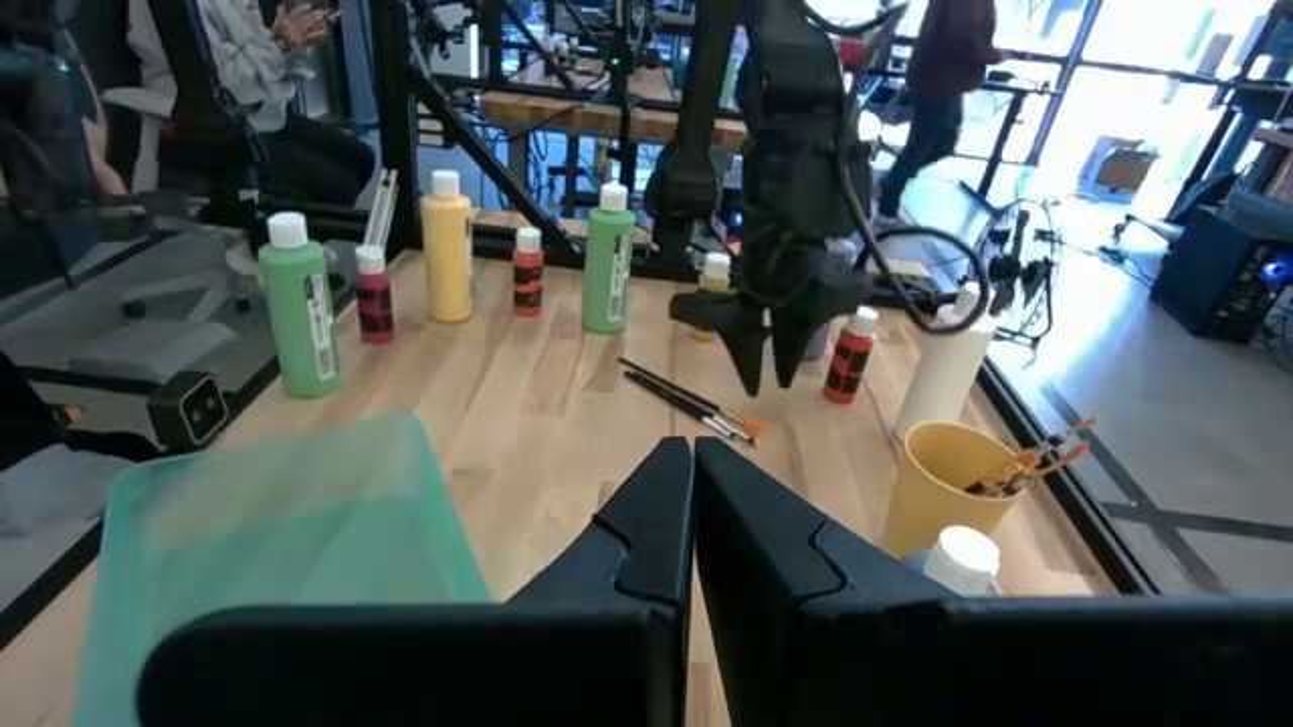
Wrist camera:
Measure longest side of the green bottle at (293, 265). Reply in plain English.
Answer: The estimated length of the green bottle at (293, 265) is 164 millimetres.
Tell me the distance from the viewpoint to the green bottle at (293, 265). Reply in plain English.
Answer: The distance from the camera to the green bottle at (293, 265) is 533 millimetres.
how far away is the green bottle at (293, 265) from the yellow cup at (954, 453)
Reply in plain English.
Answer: Taking depth into account, the yellow cup at (954, 453) and the green bottle at (293, 265) are 534 millimetres apart.
